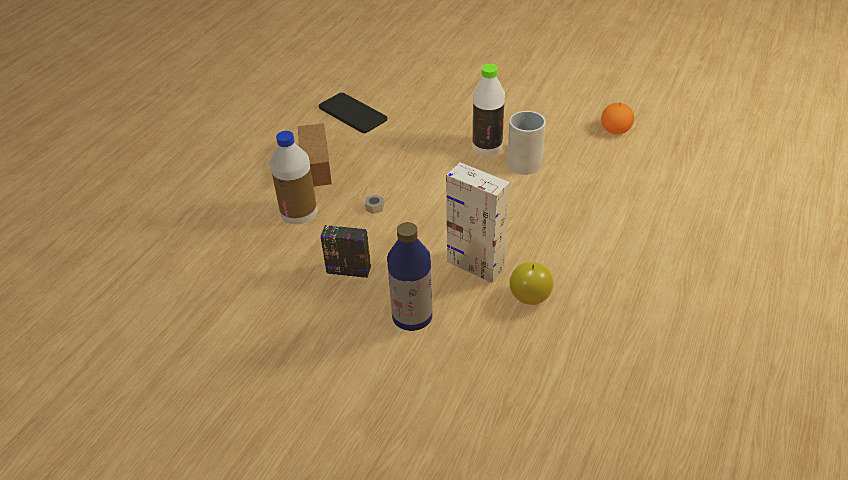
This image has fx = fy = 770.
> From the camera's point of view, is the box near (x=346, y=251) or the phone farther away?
the phone
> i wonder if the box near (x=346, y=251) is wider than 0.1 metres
no
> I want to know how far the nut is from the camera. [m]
1.42 metres
